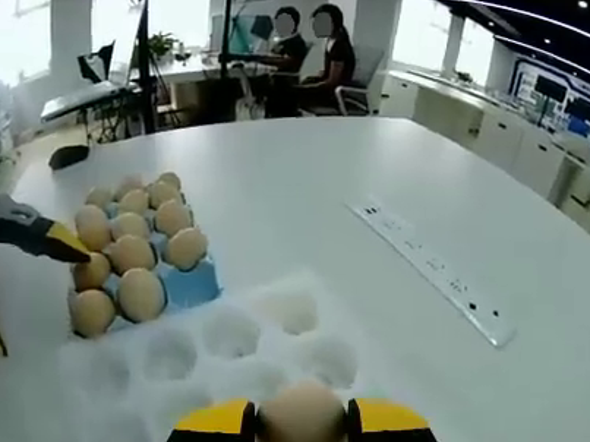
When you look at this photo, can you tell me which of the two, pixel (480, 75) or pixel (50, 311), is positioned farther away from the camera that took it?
pixel (480, 75)

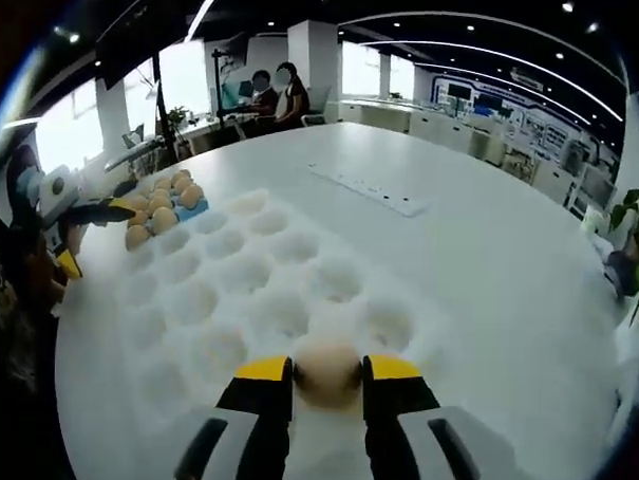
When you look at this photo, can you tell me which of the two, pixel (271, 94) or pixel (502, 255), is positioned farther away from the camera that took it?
pixel (271, 94)

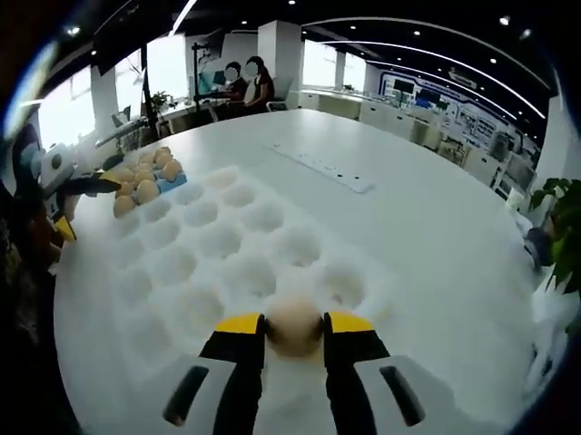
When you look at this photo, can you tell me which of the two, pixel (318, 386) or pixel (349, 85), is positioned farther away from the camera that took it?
pixel (349, 85)

